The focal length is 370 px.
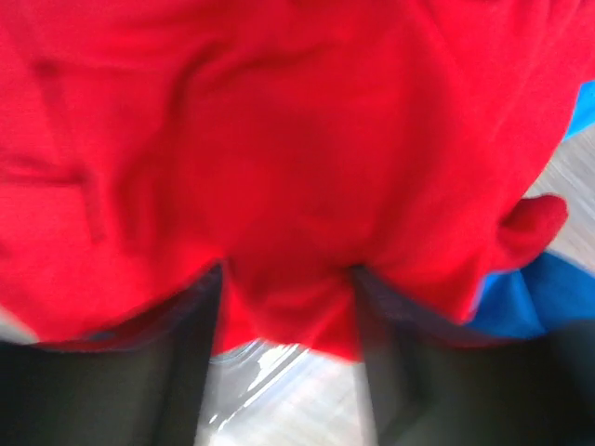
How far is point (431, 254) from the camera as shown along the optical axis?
0.123m

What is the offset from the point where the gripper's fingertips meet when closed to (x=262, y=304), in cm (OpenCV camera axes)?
(-1.1, 1.4, 0.0)

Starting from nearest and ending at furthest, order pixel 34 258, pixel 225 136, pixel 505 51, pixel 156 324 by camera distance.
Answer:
pixel 156 324 < pixel 505 51 < pixel 225 136 < pixel 34 258

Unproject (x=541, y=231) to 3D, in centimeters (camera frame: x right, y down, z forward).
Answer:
(9.5, 0.3, 14.1)

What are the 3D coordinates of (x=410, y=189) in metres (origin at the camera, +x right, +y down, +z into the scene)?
(0.037, -0.012, 0.121)

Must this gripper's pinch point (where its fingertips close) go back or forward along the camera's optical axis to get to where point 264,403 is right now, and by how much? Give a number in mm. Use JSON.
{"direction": "forward", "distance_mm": 76}

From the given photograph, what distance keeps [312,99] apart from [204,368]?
0.284ft

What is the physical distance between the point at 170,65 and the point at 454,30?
9.0cm

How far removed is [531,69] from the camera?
116mm

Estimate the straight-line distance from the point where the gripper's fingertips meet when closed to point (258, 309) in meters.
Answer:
0.021

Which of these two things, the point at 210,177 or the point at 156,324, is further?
the point at 210,177

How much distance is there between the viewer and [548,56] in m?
0.120

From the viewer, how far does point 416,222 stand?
12.2 cm

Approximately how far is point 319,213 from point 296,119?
0.034 meters

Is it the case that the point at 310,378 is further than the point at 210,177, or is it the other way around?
the point at 310,378

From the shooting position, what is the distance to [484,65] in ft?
0.365

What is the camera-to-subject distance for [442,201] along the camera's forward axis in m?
0.118

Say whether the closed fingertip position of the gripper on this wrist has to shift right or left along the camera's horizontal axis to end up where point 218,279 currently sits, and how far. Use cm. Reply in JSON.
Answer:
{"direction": "left", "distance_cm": 2.4}

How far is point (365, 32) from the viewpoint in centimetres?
10.8

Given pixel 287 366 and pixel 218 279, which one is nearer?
pixel 218 279

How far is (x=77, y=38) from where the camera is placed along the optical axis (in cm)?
11.3

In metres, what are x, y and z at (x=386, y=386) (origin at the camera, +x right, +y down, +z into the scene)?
(0.017, 0.031, 0.071)

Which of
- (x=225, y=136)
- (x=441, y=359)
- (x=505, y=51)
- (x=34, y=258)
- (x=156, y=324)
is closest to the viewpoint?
(x=441, y=359)

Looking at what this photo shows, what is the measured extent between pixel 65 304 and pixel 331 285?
122 millimetres

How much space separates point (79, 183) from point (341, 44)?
0.110 meters

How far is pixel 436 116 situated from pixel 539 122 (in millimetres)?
50

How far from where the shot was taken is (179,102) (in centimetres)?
13.1
